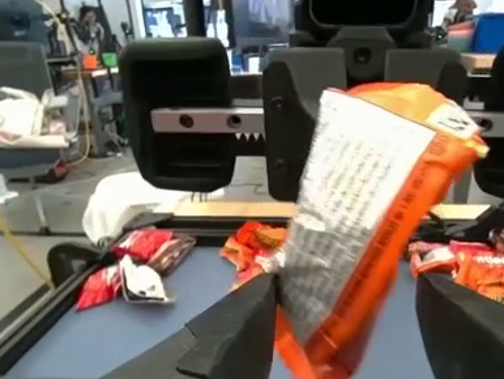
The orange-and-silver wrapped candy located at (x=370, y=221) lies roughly 2.6cm from the fingertips.
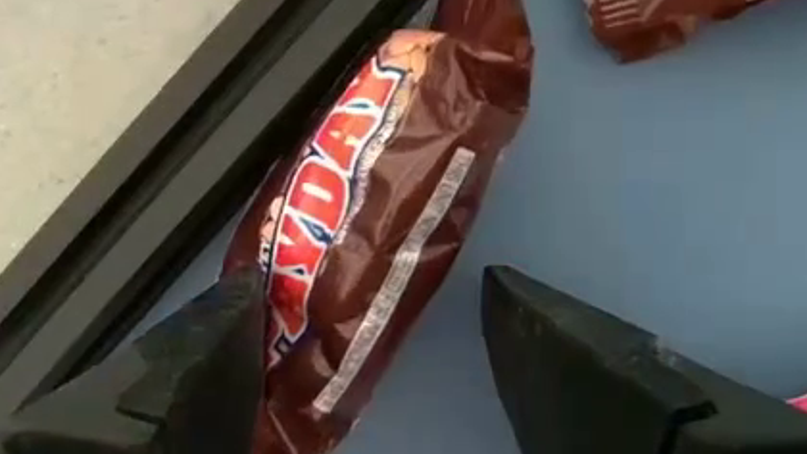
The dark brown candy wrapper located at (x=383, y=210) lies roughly 2.5cm from the fingertips.
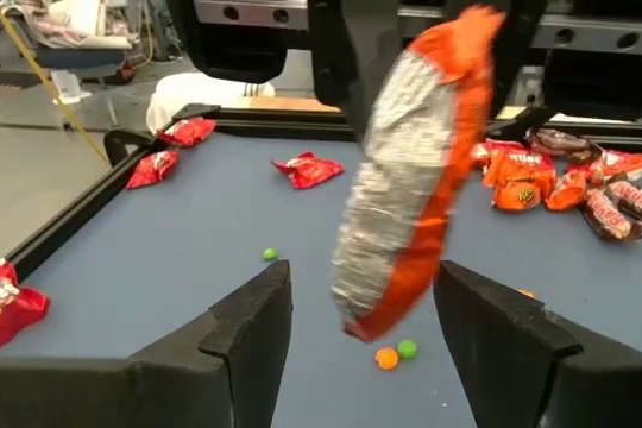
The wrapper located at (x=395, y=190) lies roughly 4.0cm from the fingertips.
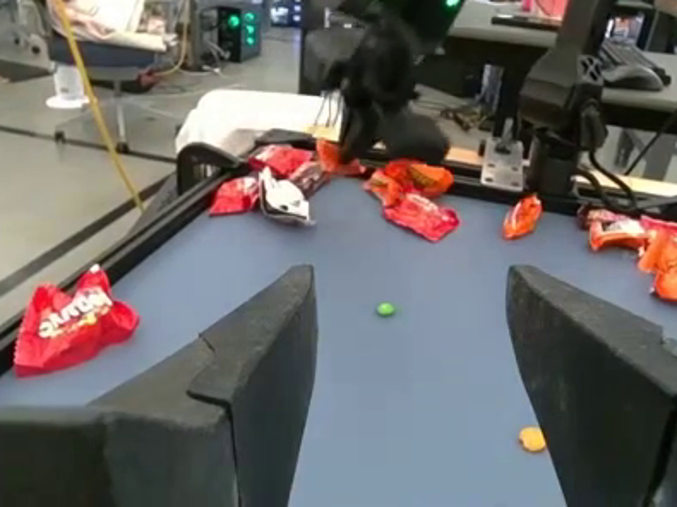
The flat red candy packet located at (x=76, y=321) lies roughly 33.9cm from the fingertips.
